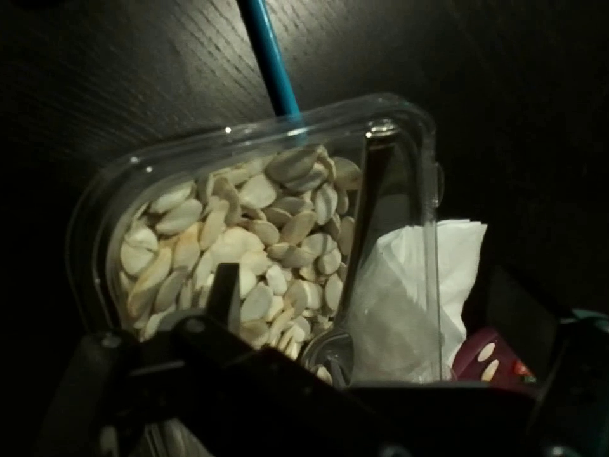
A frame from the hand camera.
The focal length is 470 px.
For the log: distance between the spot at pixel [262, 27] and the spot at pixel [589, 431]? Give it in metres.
approx. 0.178 m
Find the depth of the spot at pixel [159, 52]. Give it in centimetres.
approx. 17.9 cm
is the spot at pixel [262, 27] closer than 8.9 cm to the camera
no
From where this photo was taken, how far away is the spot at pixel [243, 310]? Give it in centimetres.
approx. 18.9 cm
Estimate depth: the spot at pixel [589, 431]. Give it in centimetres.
approx. 7.6 cm
